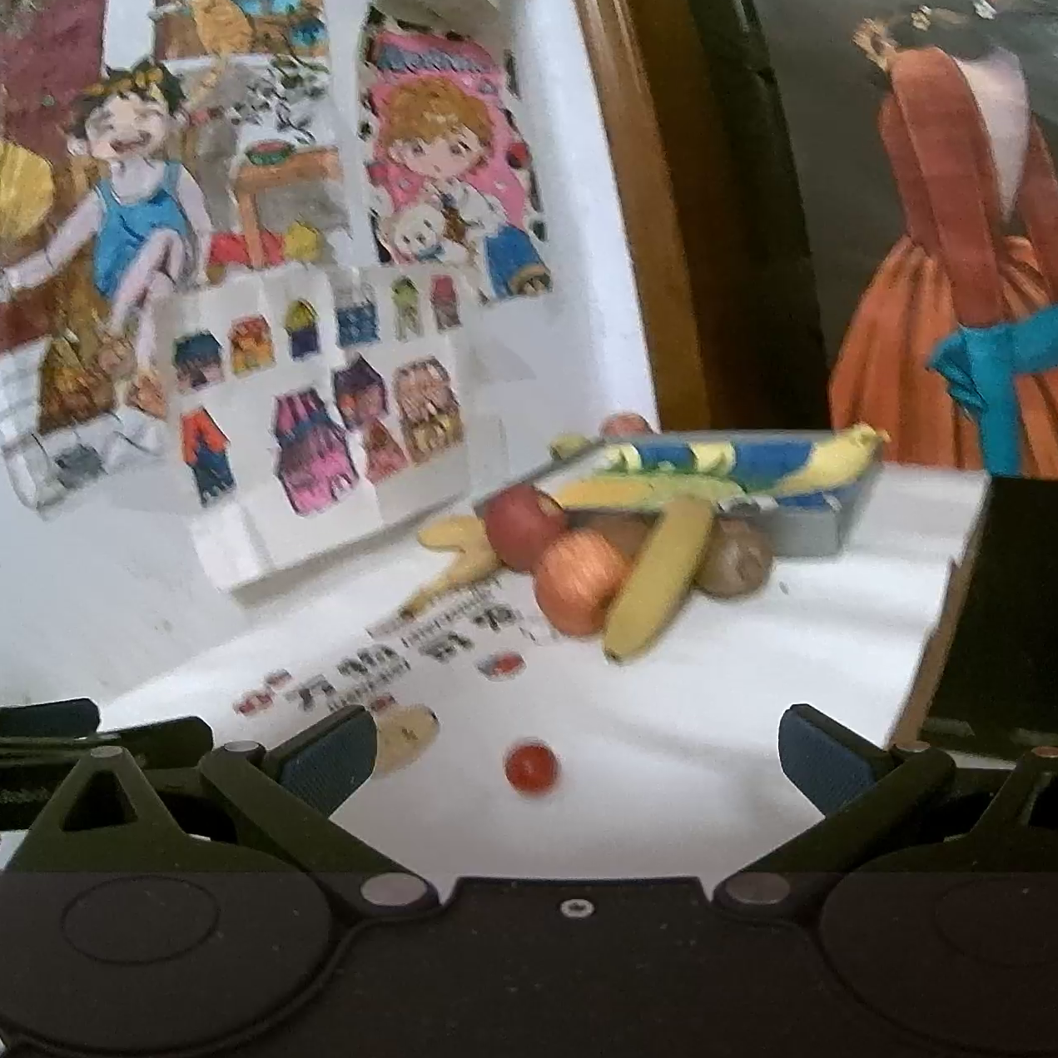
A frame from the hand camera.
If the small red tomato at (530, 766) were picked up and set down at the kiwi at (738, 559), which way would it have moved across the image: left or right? right
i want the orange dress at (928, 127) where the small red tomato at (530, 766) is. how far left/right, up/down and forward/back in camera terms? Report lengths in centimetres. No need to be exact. left: 51 cm / down: 69 cm / back: 33 cm
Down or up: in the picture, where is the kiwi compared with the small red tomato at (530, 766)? up
